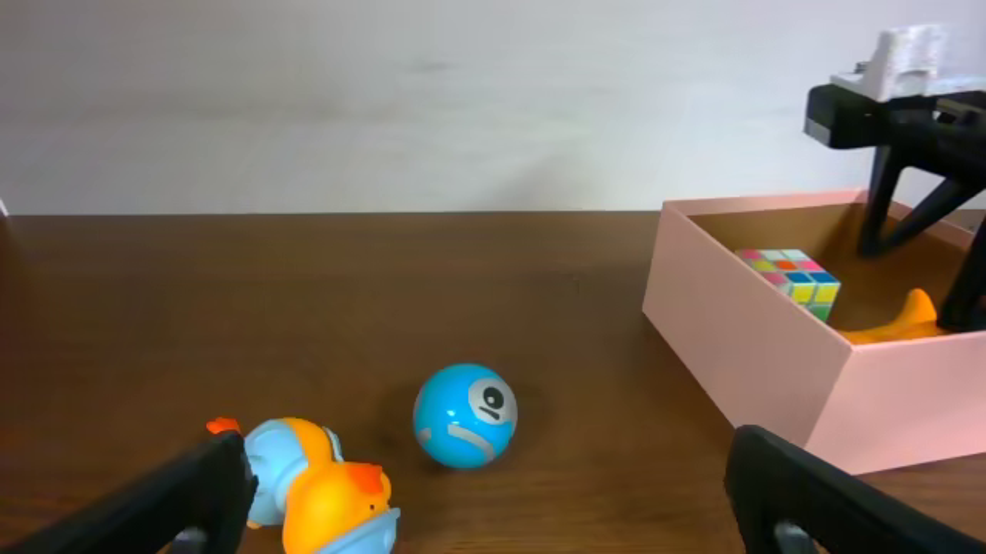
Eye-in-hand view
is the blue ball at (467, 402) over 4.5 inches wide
No.
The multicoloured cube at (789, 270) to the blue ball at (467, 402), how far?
Approximately 10.9 inches.
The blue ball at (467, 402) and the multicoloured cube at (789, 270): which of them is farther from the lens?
That's the multicoloured cube.
